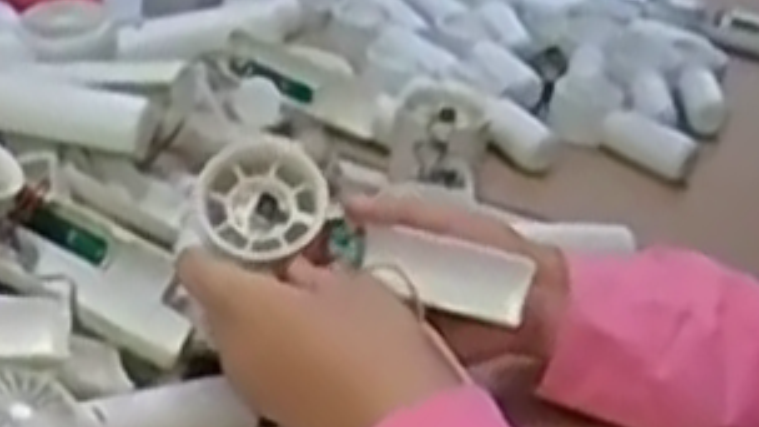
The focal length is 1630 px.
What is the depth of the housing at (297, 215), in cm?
71.2
